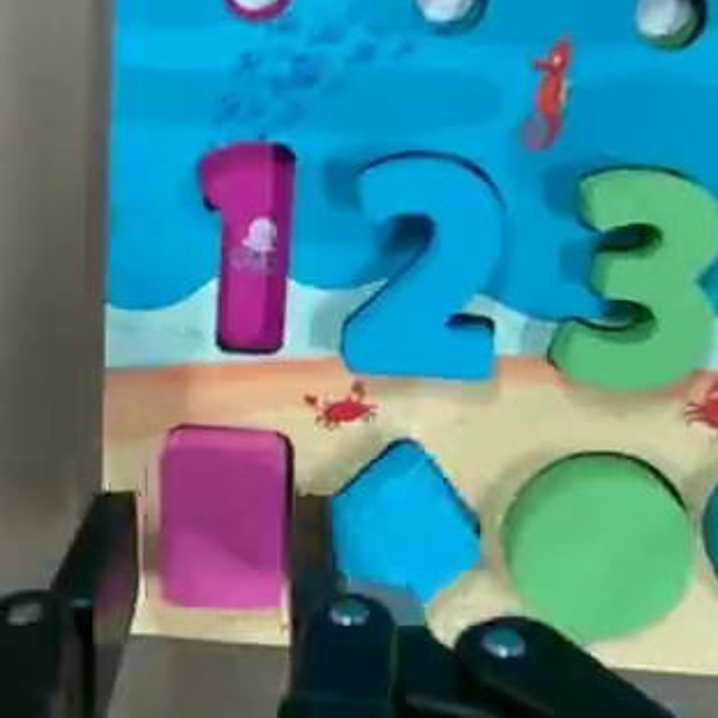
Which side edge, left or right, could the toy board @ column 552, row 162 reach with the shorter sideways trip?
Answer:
Right
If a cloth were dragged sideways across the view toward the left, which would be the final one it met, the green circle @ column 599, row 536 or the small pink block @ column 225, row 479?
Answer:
The small pink block
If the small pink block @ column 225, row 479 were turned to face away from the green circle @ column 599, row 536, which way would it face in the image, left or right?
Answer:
Left
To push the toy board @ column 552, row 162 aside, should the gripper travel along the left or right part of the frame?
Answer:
Right
